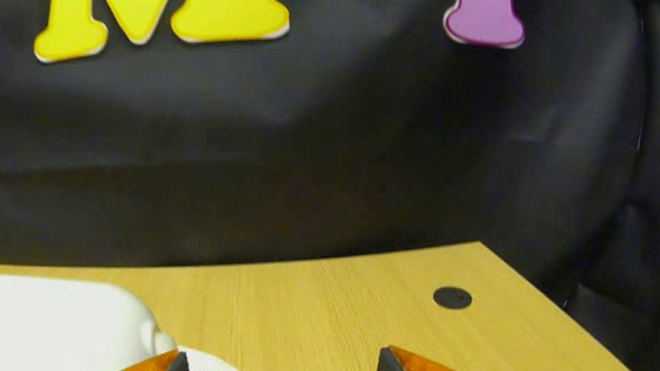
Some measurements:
> Depth of the wooden table @ column 316, row 321 from the viewer? I need it in inches.
15.7 in
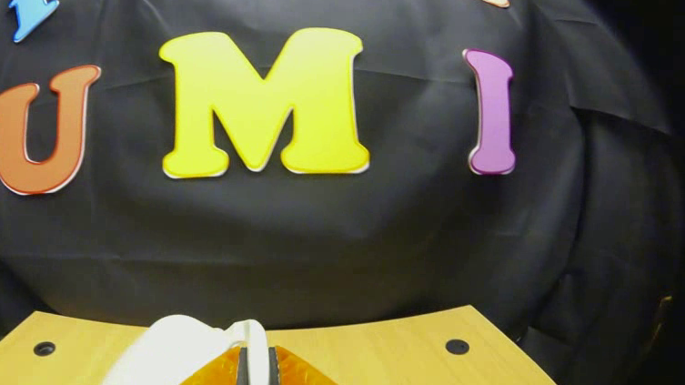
> Depth of pixel column 266, row 203 from the viewer? I need it in inches.
17.9 in
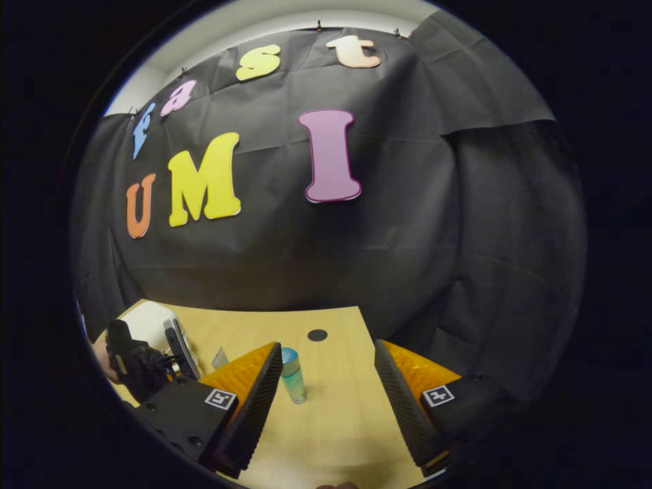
> Depth of the bottle @ column 293, row 375 from the viewer? I need it in inches.
10.8 in
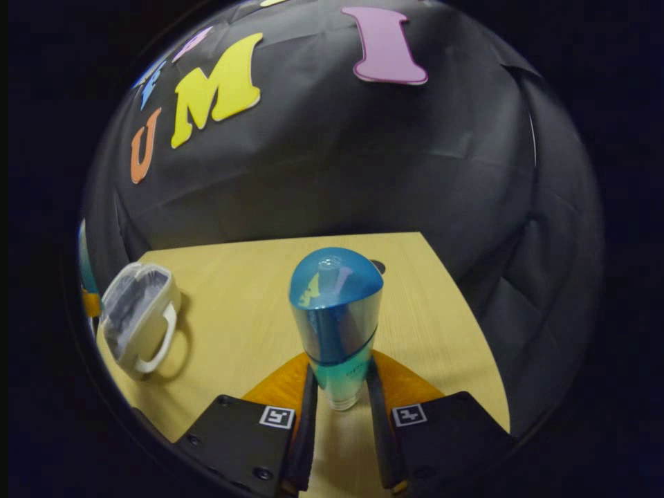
> Depth of pixel column 321, row 181 from the viewer? I need it in inches.
18.4 in
